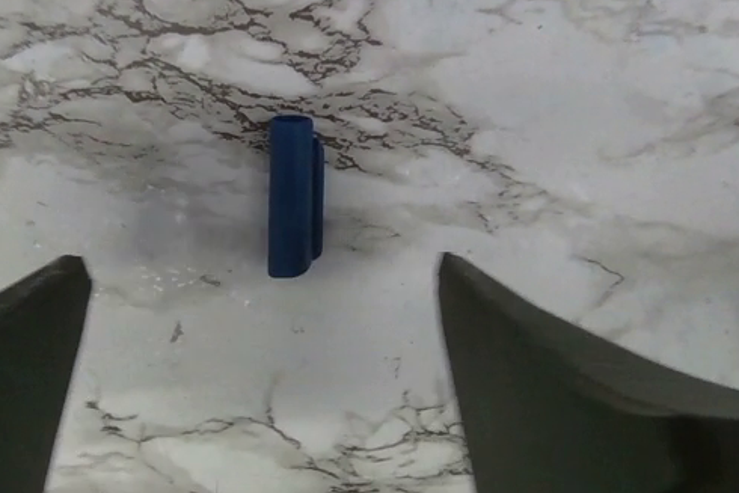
Could you tell me how long the blue marker cap at (296, 195) is in the real world (millimeters)? Leave out the unit.
Answer:
42
What depth does the camera see the blue marker cap at (296, 195) at (millimeters)? Leave out the unit.
Answer:
166
